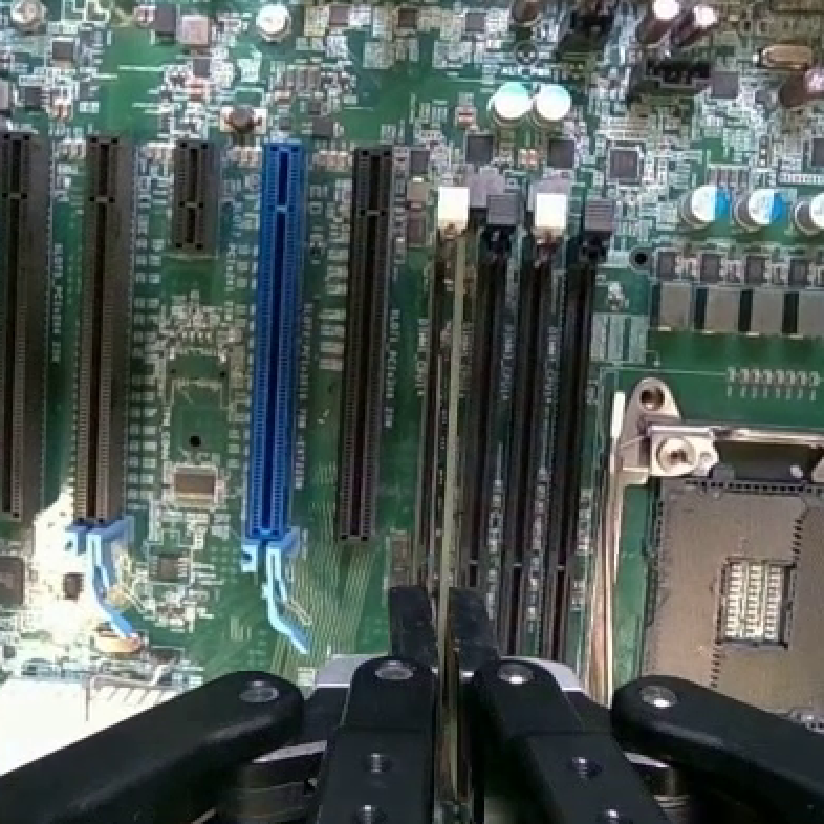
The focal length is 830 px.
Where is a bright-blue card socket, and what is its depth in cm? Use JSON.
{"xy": [273, 351], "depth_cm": 18.7}
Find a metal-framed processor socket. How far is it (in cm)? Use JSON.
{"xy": [760, 571], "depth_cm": 19.4}
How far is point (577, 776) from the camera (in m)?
0.08
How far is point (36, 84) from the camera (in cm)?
19.3
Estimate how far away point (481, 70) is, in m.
0.19
